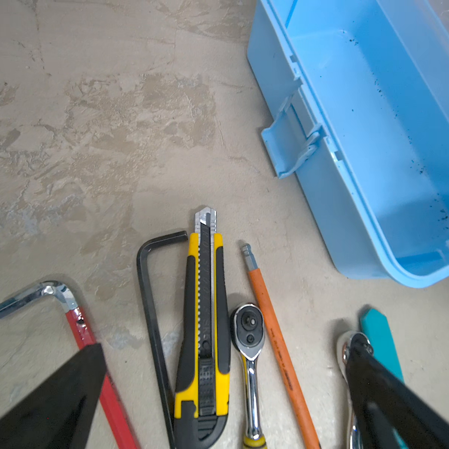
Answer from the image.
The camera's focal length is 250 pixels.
Which direction, right or left, gets the black hex key seen at (149, 311) over to the red hex key seen at (78, 328)? left
Does the gripper overshoot the red hex key seen at (78, 328) with its fingertips when it advances 200 mm in its pointing direction? yes
